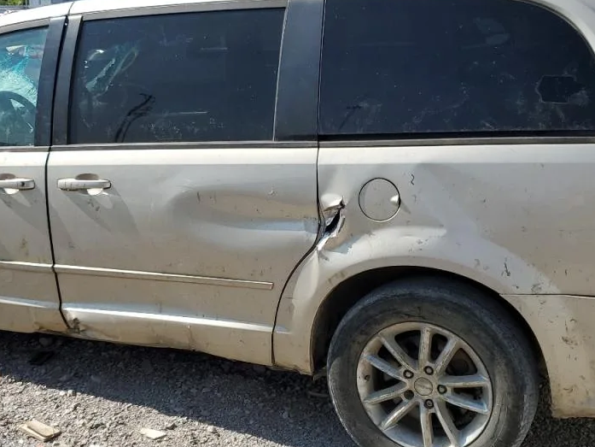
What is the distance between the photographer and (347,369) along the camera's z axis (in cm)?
334

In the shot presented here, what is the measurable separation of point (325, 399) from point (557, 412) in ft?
4.11

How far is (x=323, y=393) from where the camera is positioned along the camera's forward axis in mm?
4130

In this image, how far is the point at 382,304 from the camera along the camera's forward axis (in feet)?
10.5

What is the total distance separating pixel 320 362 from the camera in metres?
3.62

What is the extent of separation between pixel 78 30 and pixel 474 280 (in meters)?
2.18

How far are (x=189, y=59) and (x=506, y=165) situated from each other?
1482 mm

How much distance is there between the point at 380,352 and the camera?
3.34 m

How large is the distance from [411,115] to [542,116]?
477 mm

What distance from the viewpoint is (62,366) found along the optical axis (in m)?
4.42

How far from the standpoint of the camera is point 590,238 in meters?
2.90

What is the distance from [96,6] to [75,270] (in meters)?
1.25

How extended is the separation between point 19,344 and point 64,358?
375 mm

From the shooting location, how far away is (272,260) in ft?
11.2

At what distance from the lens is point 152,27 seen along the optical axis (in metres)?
3.76

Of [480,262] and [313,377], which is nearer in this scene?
[480,262]

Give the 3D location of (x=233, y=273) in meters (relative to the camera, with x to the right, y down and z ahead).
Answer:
(-0.27, 0.21, 3.50)

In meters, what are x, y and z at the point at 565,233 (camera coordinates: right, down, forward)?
(0.93, 0.04, 2.93)

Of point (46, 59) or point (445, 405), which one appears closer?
point (445, 405)

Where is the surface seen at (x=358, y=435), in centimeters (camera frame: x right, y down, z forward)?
(25, 87, 341)
